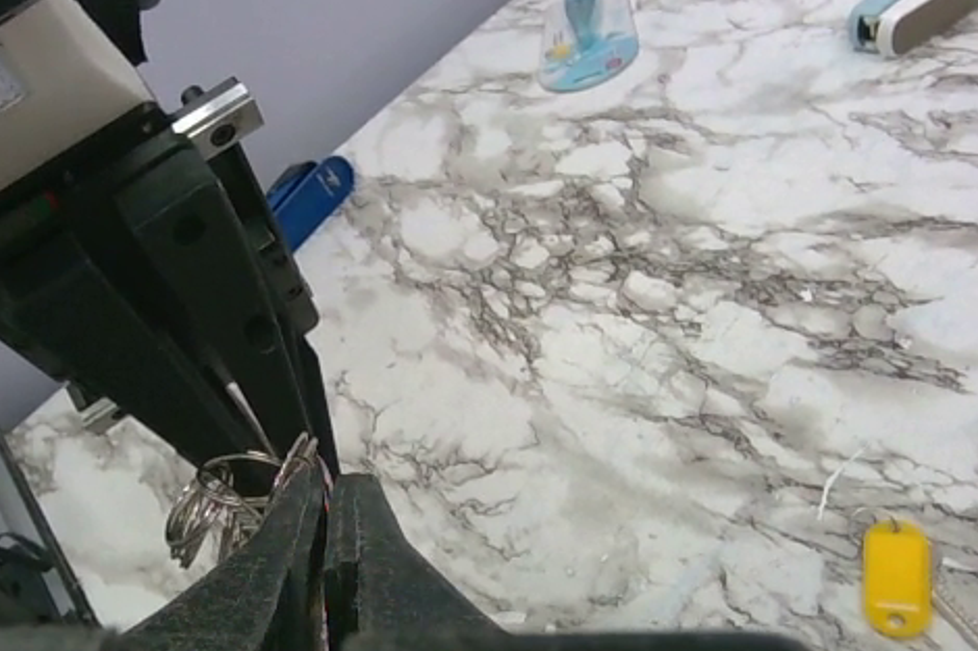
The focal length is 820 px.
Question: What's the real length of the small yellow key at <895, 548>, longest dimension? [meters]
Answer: About 0.046 meters.

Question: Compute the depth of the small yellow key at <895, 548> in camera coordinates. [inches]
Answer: About 12.6 inches.

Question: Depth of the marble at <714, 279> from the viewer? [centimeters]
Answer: About 45.8 centimeters.

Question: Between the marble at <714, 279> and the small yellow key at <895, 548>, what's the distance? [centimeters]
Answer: About 18.5 centimeters.

